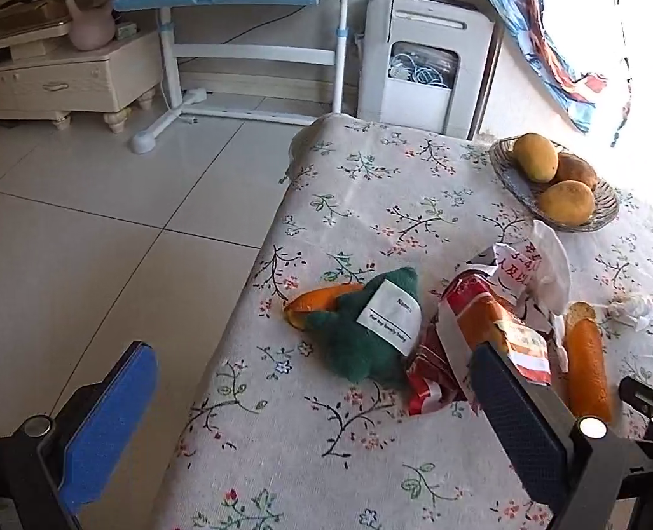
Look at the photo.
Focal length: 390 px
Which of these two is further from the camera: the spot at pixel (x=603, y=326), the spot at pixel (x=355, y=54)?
The spot at pixel (x=355, y=54).
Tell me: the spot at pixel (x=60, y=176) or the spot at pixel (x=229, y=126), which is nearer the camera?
The spot at pixel (x=60, y=176).
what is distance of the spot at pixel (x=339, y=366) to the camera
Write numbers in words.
Eight inches.
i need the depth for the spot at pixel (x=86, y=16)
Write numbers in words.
Thirty-five inches.
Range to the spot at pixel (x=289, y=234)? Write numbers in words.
Eleven inches.
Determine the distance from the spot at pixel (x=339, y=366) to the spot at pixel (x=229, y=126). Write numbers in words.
Forty-seven inches.
